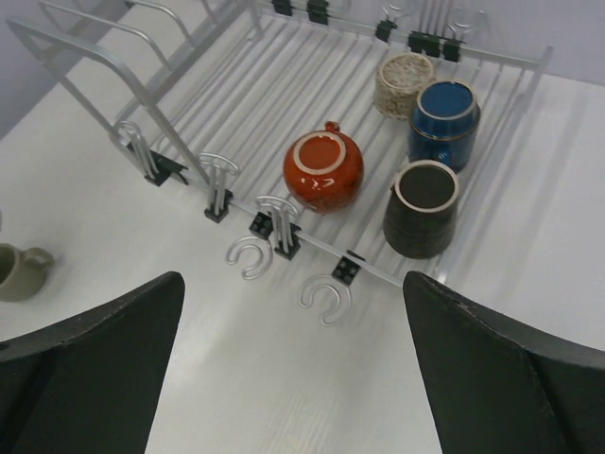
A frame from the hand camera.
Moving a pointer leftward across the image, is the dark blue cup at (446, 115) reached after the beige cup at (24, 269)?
no
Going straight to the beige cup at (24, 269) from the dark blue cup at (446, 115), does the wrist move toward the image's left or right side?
left
